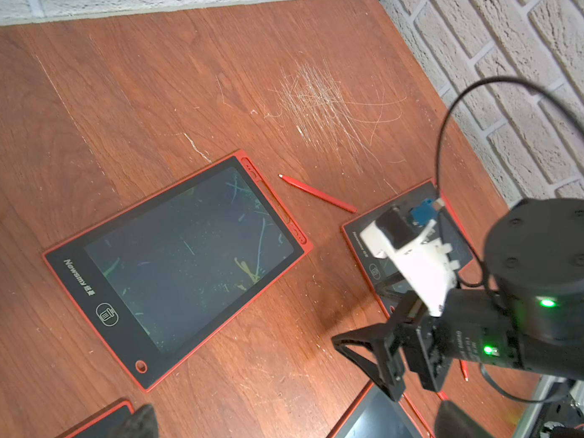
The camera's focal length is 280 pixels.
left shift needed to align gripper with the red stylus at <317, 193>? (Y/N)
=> N
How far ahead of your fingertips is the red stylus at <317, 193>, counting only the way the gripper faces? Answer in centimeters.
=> 29.7 cm
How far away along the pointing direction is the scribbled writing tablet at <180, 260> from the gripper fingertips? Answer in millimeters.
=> 186 mm
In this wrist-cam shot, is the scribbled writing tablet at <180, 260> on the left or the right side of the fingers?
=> left
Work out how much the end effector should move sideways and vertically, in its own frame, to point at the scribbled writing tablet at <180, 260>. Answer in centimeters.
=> left by 11.9 cm, then down by 4.9 cm
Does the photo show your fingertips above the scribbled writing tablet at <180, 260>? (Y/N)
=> N
